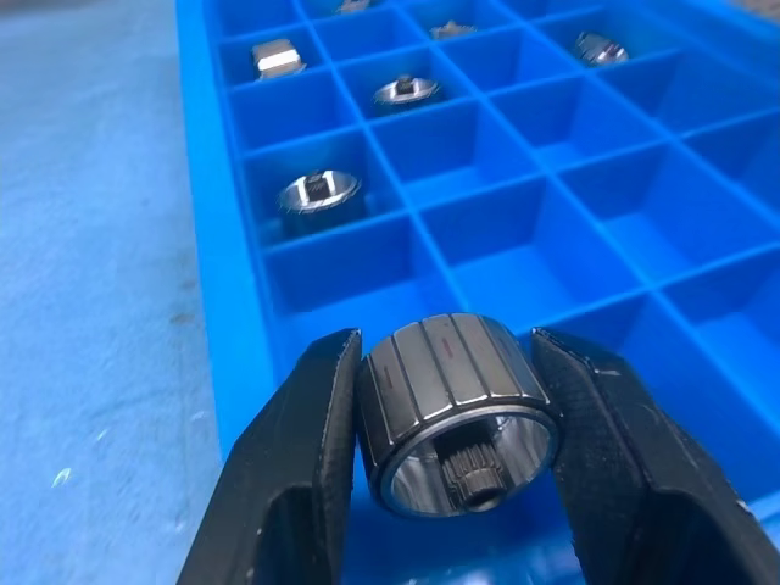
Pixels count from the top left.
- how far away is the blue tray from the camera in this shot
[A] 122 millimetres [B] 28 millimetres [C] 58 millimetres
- [A]
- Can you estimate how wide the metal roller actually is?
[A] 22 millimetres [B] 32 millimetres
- [B]
